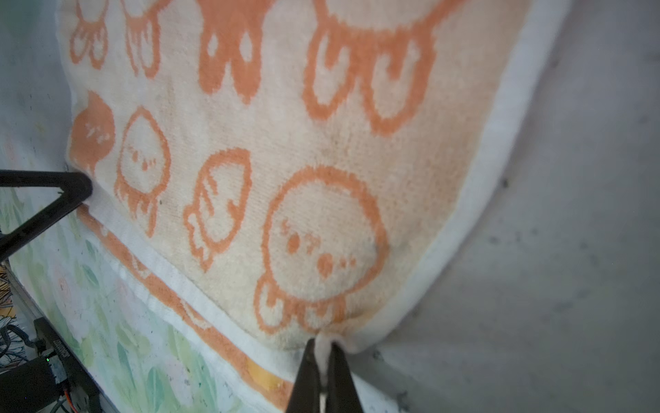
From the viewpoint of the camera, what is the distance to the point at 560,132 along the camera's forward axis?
0.055 meters

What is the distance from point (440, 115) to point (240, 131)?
0.236 ft

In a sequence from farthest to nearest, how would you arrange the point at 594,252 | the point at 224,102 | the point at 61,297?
1. the point at 61,297
2. the point at 224,102
3. the point at 594,252

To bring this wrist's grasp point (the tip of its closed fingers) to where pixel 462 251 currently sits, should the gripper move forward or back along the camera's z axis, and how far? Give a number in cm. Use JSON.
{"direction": "back", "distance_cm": 2.5}

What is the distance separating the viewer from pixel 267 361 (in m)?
0.116

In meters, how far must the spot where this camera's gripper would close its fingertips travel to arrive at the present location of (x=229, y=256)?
0.057

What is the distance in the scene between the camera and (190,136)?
0.352 ft

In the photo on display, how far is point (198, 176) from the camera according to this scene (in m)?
0.109

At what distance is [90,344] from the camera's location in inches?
11.01

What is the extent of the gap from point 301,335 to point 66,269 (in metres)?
0.342

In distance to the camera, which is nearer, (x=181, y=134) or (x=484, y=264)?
(x=484, y=264)

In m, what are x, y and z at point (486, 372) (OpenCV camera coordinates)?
(0.052, 0.046, 0.073)

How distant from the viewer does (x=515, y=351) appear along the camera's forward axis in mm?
68

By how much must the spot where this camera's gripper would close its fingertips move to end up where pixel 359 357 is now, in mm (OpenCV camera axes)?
(15, 4, 2)

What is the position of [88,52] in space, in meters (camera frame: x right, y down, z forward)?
(-0.146, -0.095, 0.144)

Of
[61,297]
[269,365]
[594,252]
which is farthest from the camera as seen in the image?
[61,297]

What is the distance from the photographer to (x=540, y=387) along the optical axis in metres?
0.067

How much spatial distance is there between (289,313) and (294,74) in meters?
0.087

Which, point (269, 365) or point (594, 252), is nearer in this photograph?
point (594, 252)

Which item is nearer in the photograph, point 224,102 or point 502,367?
point 502,367

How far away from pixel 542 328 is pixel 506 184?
0.039 metres

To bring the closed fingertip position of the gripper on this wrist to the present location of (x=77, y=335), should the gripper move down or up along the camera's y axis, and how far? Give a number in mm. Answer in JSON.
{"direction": "down", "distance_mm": 96}

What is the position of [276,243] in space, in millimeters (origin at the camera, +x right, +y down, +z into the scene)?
(-20, 11, 96)

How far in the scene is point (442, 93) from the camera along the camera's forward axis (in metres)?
0.060

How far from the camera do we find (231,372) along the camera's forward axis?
134 millimetres

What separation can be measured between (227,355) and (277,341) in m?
0.046
